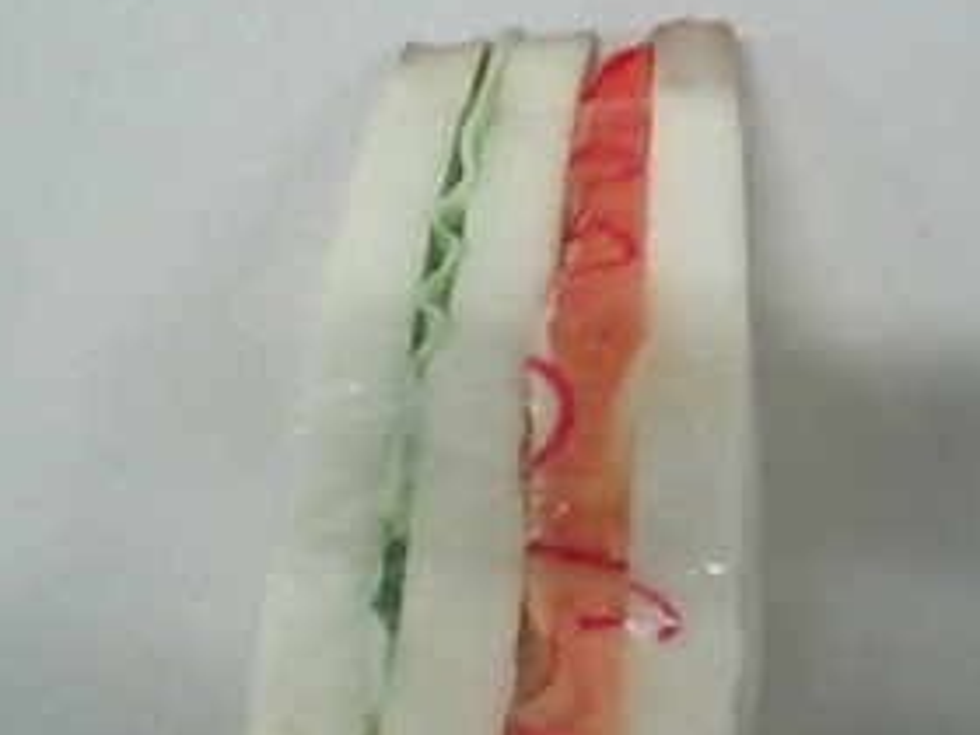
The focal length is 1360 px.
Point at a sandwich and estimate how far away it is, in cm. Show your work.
Position in the image: (498, 694)
Edges: (249, 666), (754, 716)
Span in the image = sqrt((754 - 249)^2 + (716 - 666)^2) = 507 px
Real span: about 5.2 cm
Depth = focal length * real span / span in the image = 1360 * 5.2 / 507 = 13.9 cm
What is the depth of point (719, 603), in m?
0.14
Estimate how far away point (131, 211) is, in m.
0.20
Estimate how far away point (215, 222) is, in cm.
19.6
